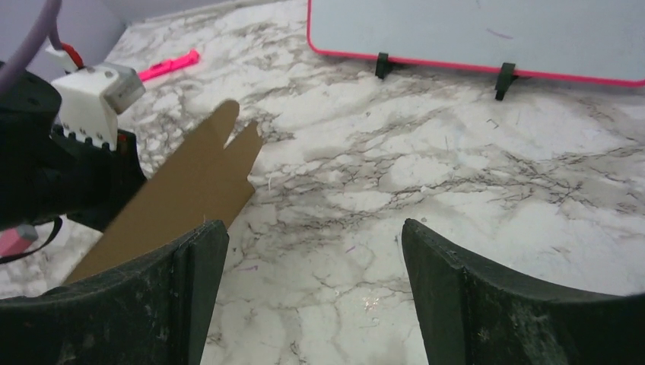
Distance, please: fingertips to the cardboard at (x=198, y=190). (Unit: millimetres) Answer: about 196 mm
